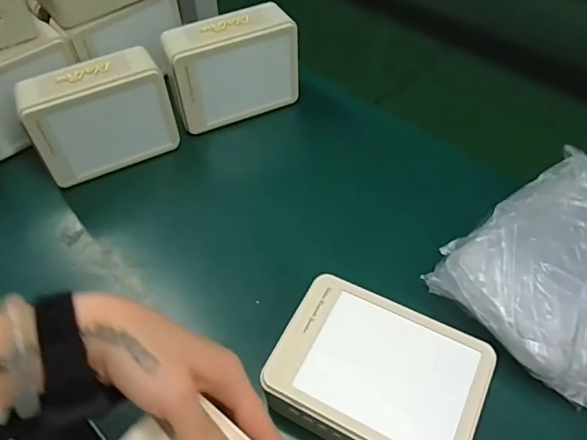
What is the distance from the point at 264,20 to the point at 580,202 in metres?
0.34

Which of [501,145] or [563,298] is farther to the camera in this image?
[501,145]

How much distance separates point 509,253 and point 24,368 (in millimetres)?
337

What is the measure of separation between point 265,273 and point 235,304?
0.06 meters

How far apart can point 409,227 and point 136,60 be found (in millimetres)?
404

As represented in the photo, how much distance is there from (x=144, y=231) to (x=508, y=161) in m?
0.47

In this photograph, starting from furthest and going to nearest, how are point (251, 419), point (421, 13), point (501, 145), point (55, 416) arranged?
point (421, 13)
point (501, 145)
point (55, 416)
point (251, 419)

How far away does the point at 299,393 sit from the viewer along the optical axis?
34.5 centimetres

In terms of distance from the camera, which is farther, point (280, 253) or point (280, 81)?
point (280, 253)

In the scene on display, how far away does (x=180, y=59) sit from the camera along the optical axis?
0.49 meters

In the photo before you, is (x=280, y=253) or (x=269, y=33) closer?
(x=269, y=33)

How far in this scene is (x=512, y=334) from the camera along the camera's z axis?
1.178 feet

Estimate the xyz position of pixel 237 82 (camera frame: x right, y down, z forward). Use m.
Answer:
(-0.061, -0.146, 0.528)

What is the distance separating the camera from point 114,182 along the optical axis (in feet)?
1.80

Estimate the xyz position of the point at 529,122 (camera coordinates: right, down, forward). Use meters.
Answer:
(0.287, -0.119, 0.628)

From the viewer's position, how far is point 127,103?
550mm

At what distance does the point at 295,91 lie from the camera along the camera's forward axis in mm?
581

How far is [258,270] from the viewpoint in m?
0.68

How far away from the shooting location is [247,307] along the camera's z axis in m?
0.70

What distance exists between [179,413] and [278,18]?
0.41 meters

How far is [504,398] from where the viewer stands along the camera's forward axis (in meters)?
0.39

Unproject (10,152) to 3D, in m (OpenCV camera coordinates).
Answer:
(-0.314, -0.074, 0.537)

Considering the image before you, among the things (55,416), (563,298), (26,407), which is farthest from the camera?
(55,416)
